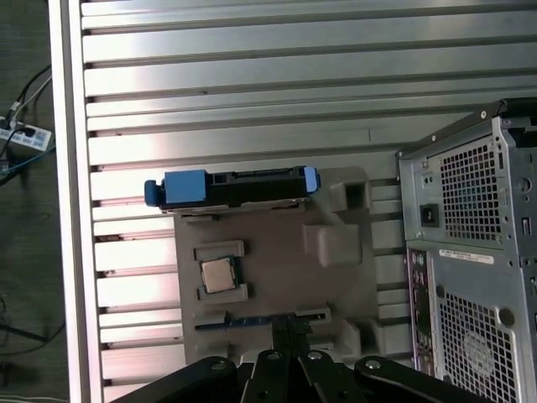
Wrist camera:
A grasp on the small square silver processor chip requires a jaw opening of about 1.4 inches.
The segment joining the power strip located at (38, 142) and the small square silver processor chip located at (219, 270) has a length of 46.6 inches.
The small square silver processor chip appears at a camera distance of 13.9 inches.
